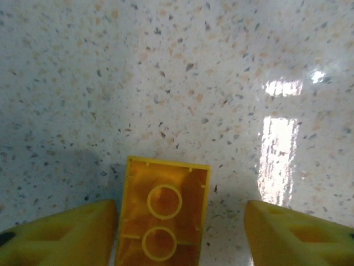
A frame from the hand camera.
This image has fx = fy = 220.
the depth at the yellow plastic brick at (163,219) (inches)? 3.3 in, roughly.
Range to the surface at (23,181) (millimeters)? 102 mm or so.
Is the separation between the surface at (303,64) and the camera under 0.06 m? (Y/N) N.
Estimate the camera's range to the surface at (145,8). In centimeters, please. I'd estimate 10.1 cm.
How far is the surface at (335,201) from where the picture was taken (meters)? Roughly 0.099 m.
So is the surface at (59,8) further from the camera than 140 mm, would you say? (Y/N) N.
